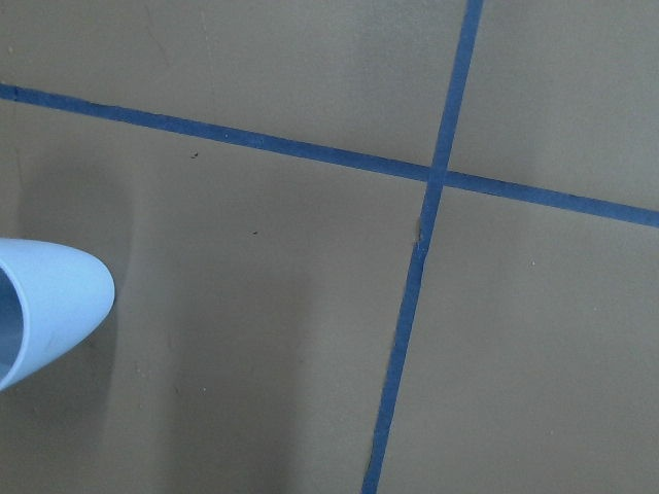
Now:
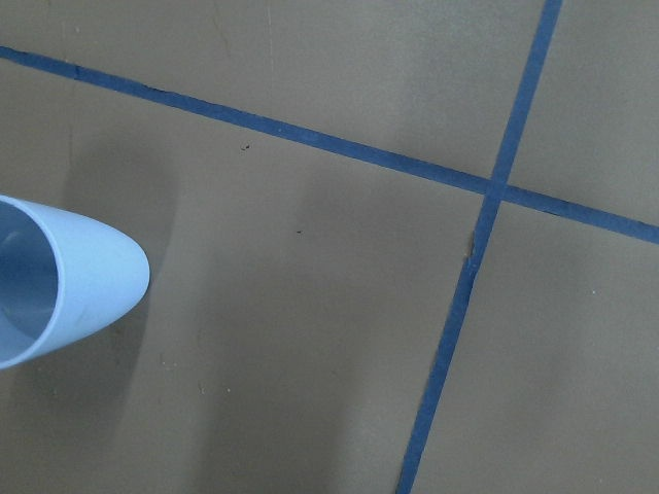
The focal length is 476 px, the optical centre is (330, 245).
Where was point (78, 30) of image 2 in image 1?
[12, 50]
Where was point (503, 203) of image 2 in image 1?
[444, 188]
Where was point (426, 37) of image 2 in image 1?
[359, 33]
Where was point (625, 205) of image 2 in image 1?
[557, 180]
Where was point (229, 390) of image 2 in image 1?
[204, 389]
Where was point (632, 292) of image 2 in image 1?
[568, 260]
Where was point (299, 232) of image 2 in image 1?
[255, 233]
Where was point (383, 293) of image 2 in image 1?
[341, 284]
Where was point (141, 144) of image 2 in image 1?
[90, 161]
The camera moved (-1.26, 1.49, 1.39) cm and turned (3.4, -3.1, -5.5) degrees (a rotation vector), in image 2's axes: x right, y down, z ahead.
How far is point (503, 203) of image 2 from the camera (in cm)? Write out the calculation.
Match in image 1: (444, 188)
Lens distortion: small
Without the rotation = (444, 188) rotated by (-3.4, 3.1, 5.5) degrees = (475, 228)
Parallax in x = 475 - 503 = -28 px
Pixels from centre = 475 - 330 = 145 px
Depth = (focal length * move right - pixels from centre * move ahead) / parallax = (476 * (-1.26) - 145 * 1.39) / (-28) = (-599.76 - 201.55) / (-28) = -801.31 / (-28) = 28.6 cm
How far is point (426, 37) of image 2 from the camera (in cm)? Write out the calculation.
Match in image 1: (359, 33)
Lens distortion: small
Without the rotation = (359, 33) rotated by (-3.4, 3.1, 5.5) degrees = (402, 70)
Parallax in y = 70 - 37 = 33 px
Pixels from centre = 70 - 245 = -175 px
Depth = (focal length * move down - pixels from centre * move ahead) / parallax = (476 * 1.49 - (-175) * 1.39) / 33 = (709.24 - (-243.25)) / 33 = 952.49 / 33 = 28.9 cm
